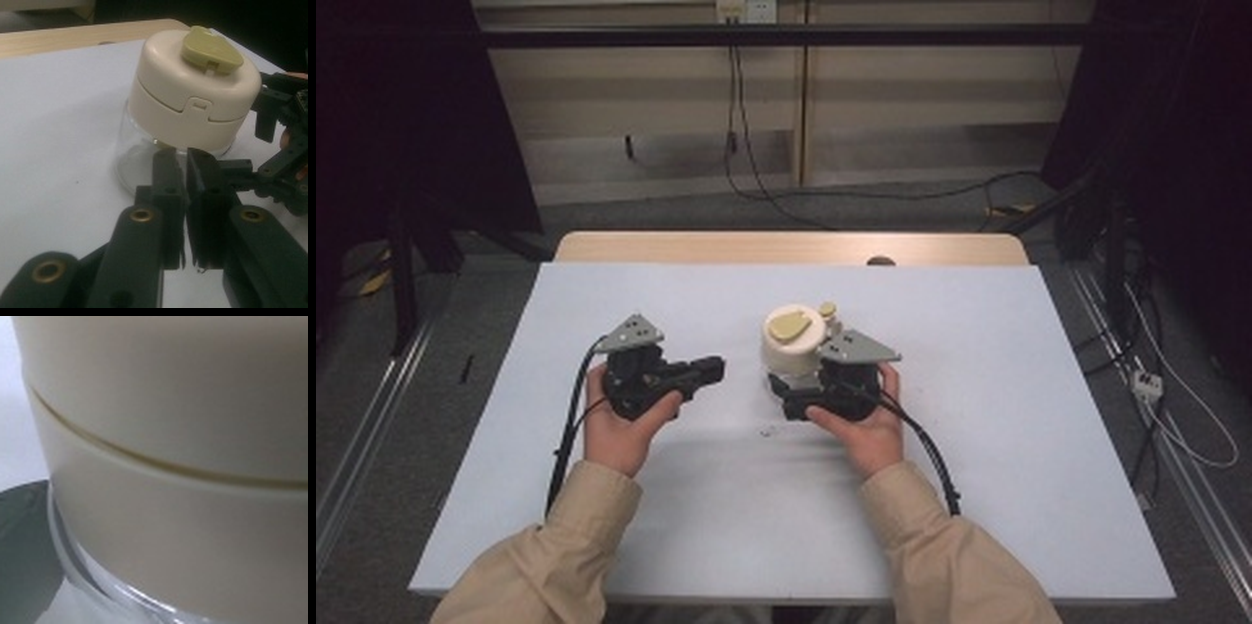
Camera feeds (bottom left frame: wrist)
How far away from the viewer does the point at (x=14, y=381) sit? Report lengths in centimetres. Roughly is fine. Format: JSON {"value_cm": 26}
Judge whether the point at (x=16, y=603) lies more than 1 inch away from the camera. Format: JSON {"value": true}
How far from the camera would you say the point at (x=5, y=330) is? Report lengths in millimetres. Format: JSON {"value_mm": 316}
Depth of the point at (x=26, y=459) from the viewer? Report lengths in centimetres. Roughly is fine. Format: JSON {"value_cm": 21}
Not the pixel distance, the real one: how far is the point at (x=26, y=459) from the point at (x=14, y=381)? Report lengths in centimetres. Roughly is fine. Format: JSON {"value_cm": 7}
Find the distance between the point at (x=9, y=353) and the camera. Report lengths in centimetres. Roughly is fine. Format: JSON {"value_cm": 29}
